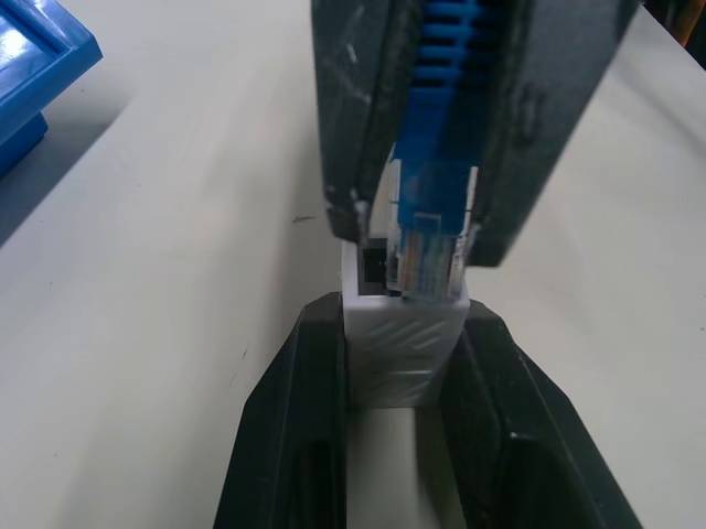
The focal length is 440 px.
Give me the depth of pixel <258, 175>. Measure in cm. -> 15.4 cm
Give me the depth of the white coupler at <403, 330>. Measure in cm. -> 7.1 cm
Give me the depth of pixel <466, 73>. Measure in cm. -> 5.3 cm
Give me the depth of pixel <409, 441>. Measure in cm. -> 8.9 cm
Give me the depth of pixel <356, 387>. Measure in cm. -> 8.5 cm
